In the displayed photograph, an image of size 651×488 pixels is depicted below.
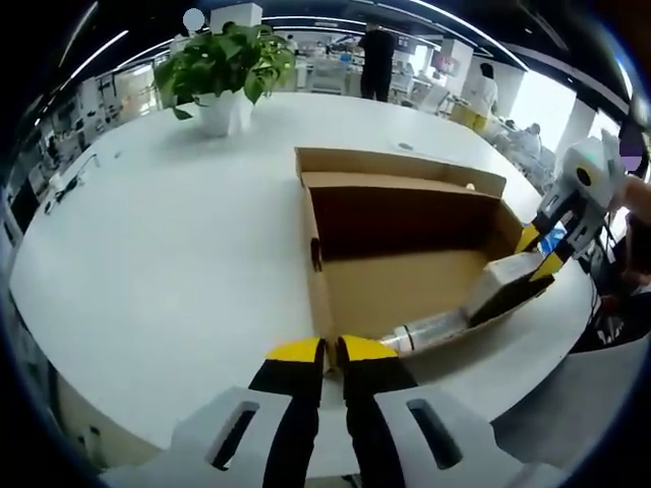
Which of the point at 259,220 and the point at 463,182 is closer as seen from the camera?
the point at 259,220

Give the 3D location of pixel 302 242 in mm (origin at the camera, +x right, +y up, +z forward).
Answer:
(-38, 0, 263)

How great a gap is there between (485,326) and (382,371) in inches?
9.05

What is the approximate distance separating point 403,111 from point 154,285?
1.083 meters

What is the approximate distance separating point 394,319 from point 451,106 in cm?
379.9

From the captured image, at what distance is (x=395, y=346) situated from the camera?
0.542ft

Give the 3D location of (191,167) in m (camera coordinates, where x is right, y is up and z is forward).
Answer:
(-0.291, 0.154, 0.352)

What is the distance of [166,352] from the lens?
5.84 inches

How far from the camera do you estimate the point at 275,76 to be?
393mm

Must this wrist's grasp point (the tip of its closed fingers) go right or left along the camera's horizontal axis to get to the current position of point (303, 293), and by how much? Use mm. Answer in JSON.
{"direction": "left", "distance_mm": 29}

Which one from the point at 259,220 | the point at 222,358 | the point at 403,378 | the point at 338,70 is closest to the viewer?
the point at 403,378

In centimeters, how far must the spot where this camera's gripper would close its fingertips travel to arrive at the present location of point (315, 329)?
8.1

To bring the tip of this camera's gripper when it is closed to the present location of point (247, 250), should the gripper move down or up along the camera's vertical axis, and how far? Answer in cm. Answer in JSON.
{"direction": "up", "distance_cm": 4.0}

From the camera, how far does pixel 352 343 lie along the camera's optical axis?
0.324 ft

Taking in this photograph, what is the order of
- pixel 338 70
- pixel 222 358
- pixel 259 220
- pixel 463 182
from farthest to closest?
pixel 338 70 → pixel 463 182 → pixel 259 220 → pixel 222 358

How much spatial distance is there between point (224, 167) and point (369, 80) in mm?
2720

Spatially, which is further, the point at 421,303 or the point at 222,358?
the point at 421,303

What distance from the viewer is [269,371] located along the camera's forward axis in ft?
0.241

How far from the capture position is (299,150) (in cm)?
31.1

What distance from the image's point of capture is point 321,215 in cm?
22.0

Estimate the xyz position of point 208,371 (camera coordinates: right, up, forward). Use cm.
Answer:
(-11.8, -12.2, 14.9)

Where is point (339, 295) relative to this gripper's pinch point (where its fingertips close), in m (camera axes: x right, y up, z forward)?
(0.009, -0.005, 0.095)

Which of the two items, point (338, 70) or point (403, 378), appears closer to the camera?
point (403, 378)

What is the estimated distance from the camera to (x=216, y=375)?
0.149 metres

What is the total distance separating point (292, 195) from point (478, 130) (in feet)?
14.058

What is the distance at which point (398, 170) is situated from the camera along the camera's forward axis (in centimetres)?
36.1

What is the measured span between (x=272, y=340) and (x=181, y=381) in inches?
4.30
